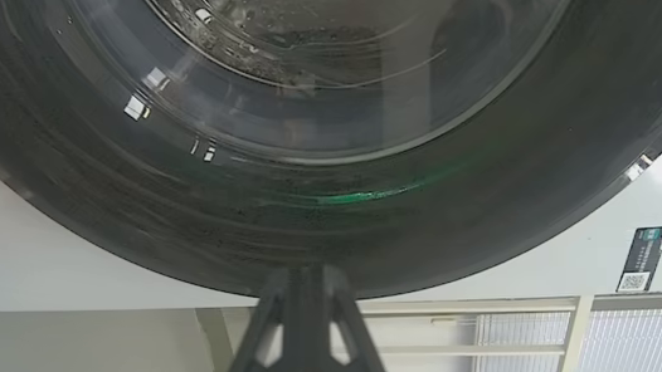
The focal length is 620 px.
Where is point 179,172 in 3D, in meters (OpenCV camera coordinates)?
(-0.098, -0.008, 0.395)

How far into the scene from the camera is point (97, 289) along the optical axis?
47.5 centimetres

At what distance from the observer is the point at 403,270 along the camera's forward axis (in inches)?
16.16

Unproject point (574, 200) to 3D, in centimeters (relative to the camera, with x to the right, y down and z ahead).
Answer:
(14.6, 0.9, 37.3)

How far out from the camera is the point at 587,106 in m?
0.35

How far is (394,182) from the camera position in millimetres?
394

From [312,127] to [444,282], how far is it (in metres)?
0.14

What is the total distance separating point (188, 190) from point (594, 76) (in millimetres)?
252

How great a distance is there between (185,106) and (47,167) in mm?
94

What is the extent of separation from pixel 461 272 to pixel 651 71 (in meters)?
0.17

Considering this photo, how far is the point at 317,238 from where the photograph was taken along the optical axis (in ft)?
1.33

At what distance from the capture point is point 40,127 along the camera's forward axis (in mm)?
360

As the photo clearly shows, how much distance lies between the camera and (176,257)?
1.338 feet

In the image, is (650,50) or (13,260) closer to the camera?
(650,50)

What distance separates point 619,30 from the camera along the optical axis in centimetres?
32.6

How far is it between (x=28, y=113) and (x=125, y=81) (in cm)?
6.2

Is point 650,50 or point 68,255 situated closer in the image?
point 650,50

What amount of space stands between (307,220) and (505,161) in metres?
0.13

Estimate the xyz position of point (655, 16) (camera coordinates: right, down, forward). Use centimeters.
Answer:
(16.5, -8.6, 31.6)

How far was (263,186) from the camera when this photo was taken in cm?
39.9
